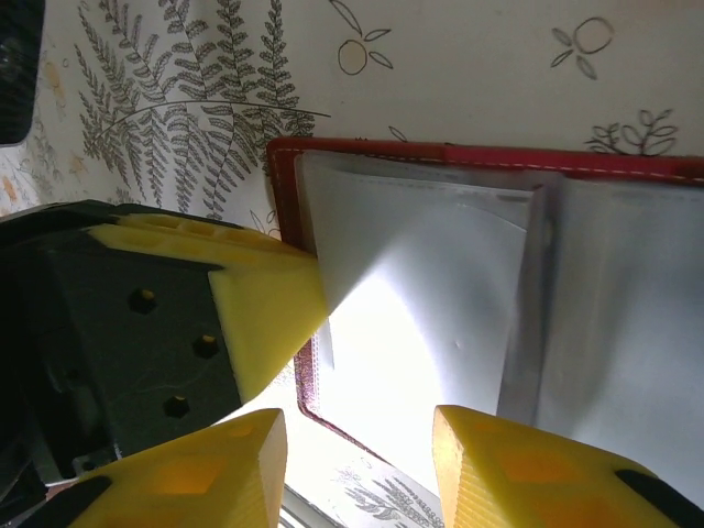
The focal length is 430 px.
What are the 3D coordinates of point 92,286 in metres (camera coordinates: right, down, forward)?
(-0.057, 0.005, 0.093)

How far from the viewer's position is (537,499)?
0.057 metres

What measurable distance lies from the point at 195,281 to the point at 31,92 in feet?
0.259

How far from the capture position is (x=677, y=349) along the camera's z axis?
0.083m

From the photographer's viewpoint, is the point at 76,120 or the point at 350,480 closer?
the point at 350,480

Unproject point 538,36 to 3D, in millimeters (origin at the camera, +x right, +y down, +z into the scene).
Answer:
(34, -42, 78)

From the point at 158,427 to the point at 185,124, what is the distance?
104 millimetres

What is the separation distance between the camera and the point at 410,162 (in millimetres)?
104

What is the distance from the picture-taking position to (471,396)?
11.5cm

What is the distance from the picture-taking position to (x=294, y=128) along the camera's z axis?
123 mm

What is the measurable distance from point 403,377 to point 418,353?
0.014 m

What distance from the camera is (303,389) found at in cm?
17.7

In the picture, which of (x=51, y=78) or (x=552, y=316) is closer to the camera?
(x=552, y=316)

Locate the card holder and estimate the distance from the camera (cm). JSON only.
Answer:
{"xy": [463, 160], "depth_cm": 9.5}

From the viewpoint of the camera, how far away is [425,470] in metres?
0.148

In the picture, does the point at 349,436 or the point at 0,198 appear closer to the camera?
the point at 349,436

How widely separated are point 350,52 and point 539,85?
0.149 feet

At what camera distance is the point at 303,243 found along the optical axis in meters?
0.140
